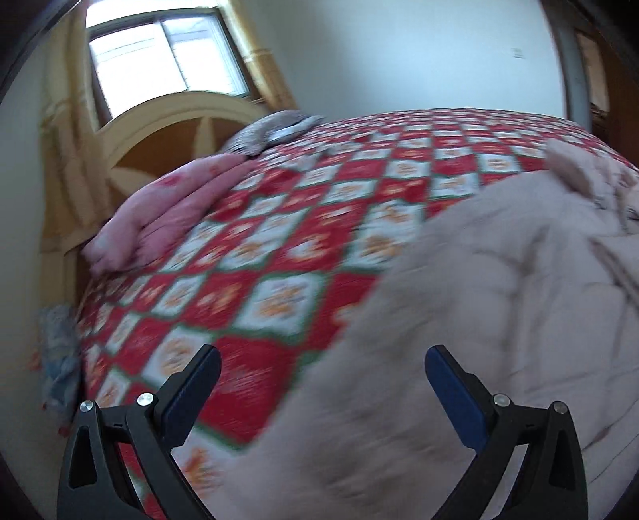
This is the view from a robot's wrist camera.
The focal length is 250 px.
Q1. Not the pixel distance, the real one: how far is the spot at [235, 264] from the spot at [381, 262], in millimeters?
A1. approx. 202mm

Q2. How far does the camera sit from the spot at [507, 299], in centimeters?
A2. approx. 15.7cm

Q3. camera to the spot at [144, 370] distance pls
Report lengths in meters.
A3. approx. 0.223m

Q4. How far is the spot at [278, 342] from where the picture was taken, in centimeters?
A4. approx. 21.1cm

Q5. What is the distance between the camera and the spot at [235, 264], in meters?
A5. approx. 0.335m

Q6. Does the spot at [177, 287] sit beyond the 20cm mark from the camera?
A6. yes

